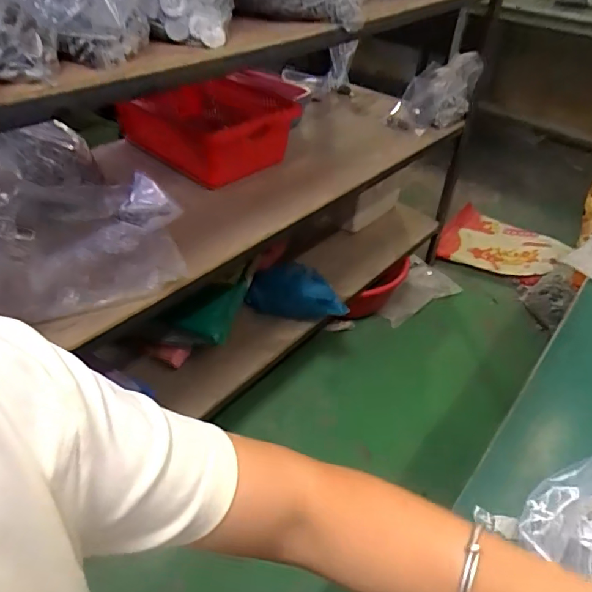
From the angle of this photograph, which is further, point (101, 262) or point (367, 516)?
point (101, 262)

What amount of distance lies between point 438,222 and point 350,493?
1506mm

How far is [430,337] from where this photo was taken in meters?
1.62

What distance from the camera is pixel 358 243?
1566 mm

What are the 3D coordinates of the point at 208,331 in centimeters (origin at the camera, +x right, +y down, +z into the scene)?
(-20.9, 8.6, 115.9)

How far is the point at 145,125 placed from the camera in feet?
3.74

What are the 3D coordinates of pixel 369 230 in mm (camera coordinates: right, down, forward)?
(245, -217, 1608)

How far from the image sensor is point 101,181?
3.382 ft

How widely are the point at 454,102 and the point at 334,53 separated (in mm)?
484

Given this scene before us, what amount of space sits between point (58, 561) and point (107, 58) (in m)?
0.57

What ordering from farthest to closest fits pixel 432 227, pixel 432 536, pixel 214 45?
pixel 432 227 > pixel 214 45 > pixel 432 536

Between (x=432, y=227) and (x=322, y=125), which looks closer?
(x=322, y=125)

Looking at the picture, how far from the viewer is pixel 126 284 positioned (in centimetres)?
84.9

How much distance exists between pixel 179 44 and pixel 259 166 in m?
0.42

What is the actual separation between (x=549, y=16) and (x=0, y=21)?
199.9 centimetres

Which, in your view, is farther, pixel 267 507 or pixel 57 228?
pixel 57 228

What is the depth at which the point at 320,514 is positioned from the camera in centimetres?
31.6

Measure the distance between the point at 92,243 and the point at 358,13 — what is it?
639 mm

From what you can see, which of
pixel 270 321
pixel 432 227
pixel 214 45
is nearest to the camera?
pixel 214 45

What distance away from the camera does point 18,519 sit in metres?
0.21

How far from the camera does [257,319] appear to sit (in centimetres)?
126.6

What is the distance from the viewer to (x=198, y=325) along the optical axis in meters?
1.16

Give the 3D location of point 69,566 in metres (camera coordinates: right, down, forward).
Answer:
(-0.107, 0.128, 0.228)
